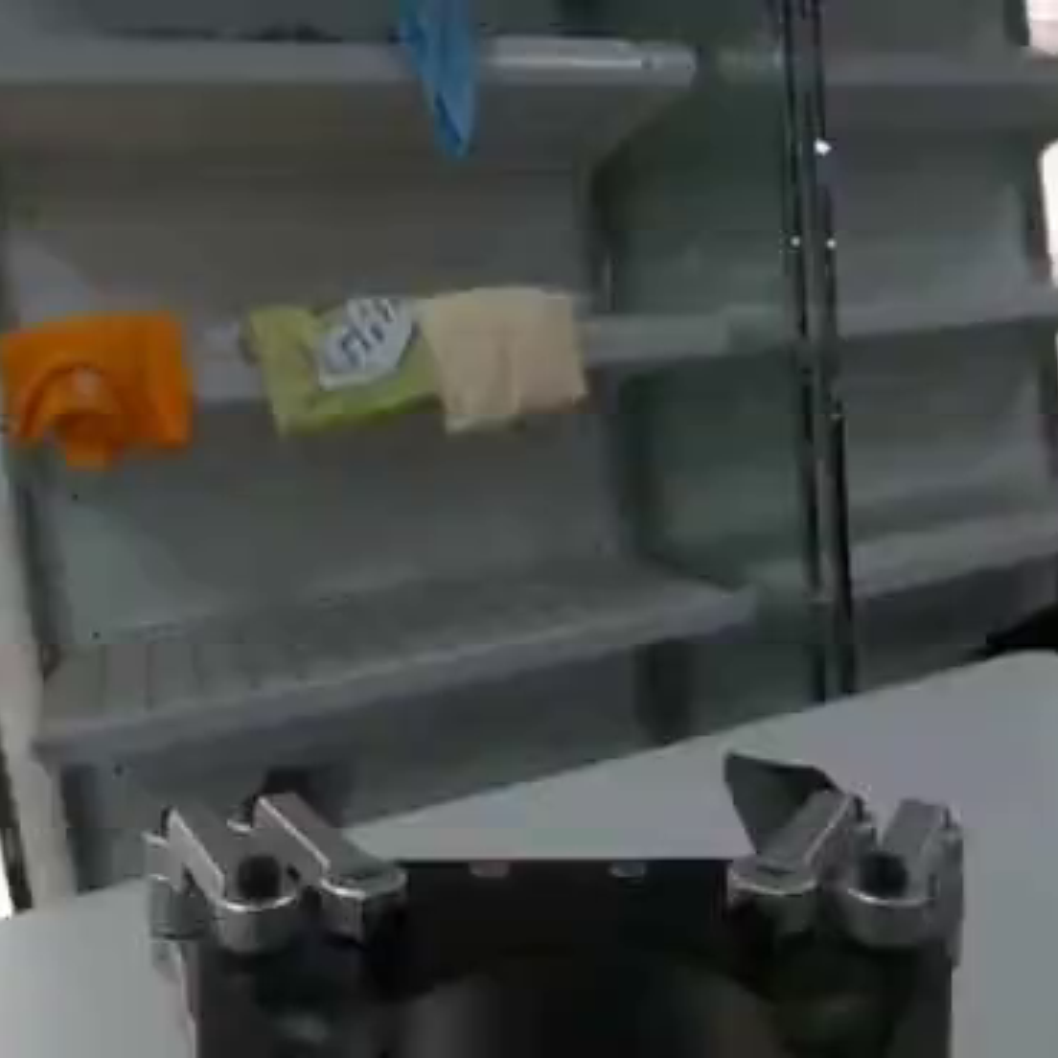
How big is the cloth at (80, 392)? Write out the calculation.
Actual span ≈ 17.8 cm
Edges: (5, 403), (187, 378)
Apparent span = √((187 − 5)² + (403 − 378)²) = 184 px
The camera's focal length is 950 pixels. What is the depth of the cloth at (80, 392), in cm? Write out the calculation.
Depth = focal length × actual span ÷ apparent span = 950 × 17.8 ÷ 184 = 91.9 cm
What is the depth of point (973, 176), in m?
1.779
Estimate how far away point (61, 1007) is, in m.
0.416
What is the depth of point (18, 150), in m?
1.201
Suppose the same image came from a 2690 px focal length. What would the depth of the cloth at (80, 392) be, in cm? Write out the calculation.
Depth = focal length × actual span ÷ apparent span = 2690 × 17.8 ÷ 184 = 260.2 cm
